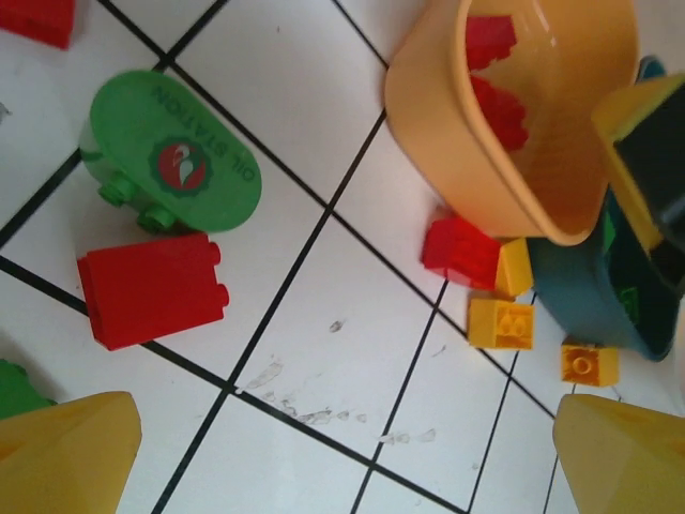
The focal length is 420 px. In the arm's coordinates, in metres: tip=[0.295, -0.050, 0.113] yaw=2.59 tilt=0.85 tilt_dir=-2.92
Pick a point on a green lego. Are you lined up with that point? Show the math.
Green lego: pixel (163, 157)
Spot straight below the gripper: (186, 360)
Error right in the image: about -0.022 m
Error up in the image: about 0.072 m
Image right, in the arm's axes = (cos(yaw), sin(yaw)) = (cos(2.59), sin(2.59)) = (-0.852, 0.524)
Image up, in the arm's axes = (-sin(yaw), cos(yaw)) = (-0.524, -0.852)
Move = error right * image right + error up * image up = -0.022 * (-0.852, 0.524) + 0.072 * (-0.524, -0.852) = (-0.019, -0.073) m
Target = tip + move = (0.295, -0.050) + (-0.019, -0.073) = (0.276, -0.123) m
Length of the move = sqrt((-0.019)^2 + (-0.073)^2) = 0.075 m
Lined up (within 0.02 m)? 0.075 >= 0.02, so no
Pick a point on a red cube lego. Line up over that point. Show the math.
Red cube lego: pixel (41, 20)
Spot straight below the gripper: (186, 360)
Error right in the image: about -0.057 m
Error up in the image: about 0.116 m
Image right, in the arm's axes = (cos(yaw), sin(yaw)) = (cos(2.59), sin(2.59)) = (-0.852, 0.524)
Image up, in the arm's axes = (-sin(yaw), cos(yaw)) = (-0.524, -0.852)
Move = error right * image right + error up * image up = -0.057 * (-0.852, 0.524) + 0.116 * (-0.524, -0.852) = (-0.012, -0.129) m
Target = tip + move = (0.295, -0.050) + (-0.012, -0.129) = (0.283, -0.179) m
Length of the move = sqrt((-0.012)^2 + (-0.129)^2) = 0.130 m
Lined up before moving (within 0.02 m)? 0.130 >= 0.02, so no
